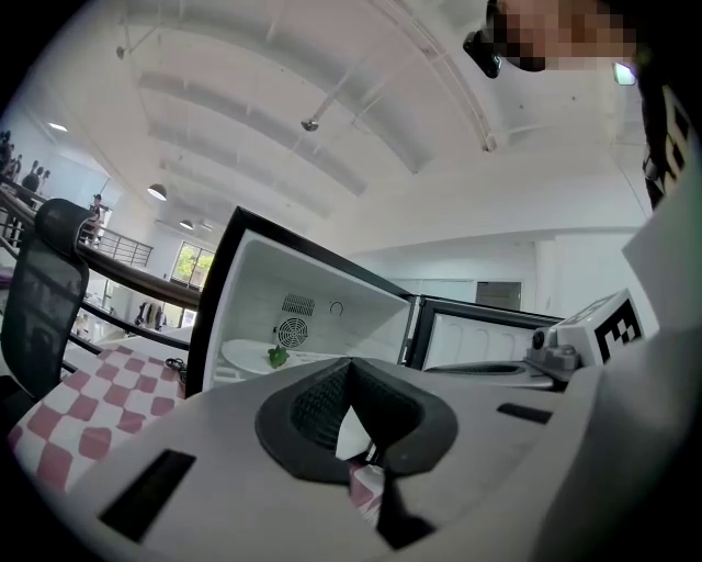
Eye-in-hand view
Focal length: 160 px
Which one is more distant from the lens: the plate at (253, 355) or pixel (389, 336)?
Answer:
pixel (389, 336)
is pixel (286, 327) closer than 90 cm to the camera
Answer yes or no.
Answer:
yes
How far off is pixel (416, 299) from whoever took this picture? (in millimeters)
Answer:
around 375 mm
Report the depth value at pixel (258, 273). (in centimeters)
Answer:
around 35.8 cm
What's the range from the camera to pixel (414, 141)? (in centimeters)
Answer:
around 199.9 cm
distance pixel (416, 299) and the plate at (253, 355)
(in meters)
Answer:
around 0.373 m
